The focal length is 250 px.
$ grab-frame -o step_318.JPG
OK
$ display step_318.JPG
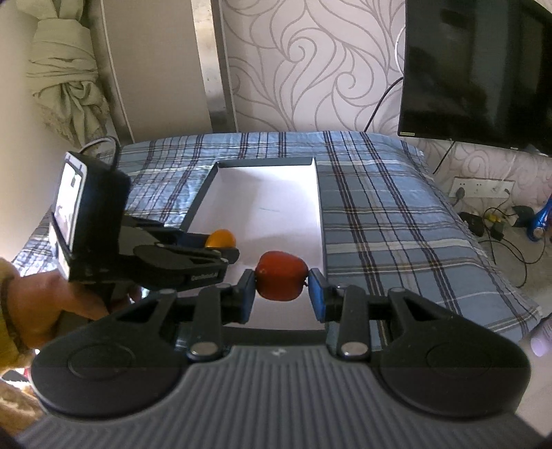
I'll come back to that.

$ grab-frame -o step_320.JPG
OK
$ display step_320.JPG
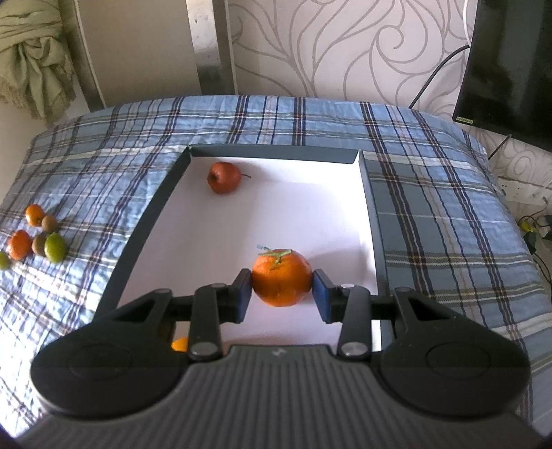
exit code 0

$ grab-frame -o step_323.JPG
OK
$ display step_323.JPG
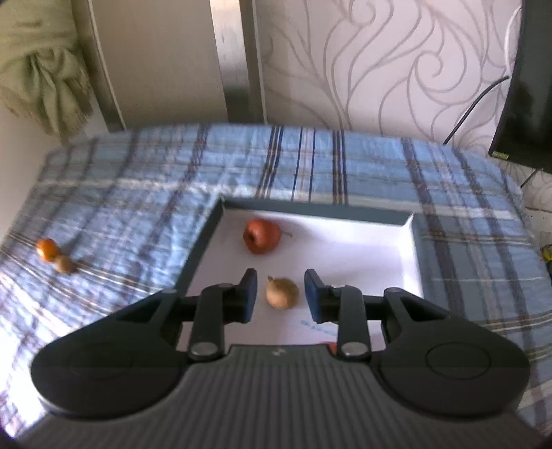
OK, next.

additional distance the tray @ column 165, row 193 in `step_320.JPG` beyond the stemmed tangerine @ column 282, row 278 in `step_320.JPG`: 3.1 in
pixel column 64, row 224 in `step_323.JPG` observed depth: 11.0 in
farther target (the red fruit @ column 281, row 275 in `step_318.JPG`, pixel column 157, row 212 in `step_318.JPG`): pixel column 157, row 212 in `step_318.JPG`
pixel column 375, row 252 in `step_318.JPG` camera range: 11.9 in
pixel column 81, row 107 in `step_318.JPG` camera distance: 20.8 in
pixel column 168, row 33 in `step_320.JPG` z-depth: 14.7 in
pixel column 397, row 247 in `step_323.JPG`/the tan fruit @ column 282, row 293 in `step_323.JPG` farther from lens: pixel column 397, row 247 in `step_323.JPG`
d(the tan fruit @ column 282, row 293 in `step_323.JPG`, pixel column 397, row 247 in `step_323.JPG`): 4.3 in
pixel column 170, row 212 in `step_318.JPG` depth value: 16.0 in
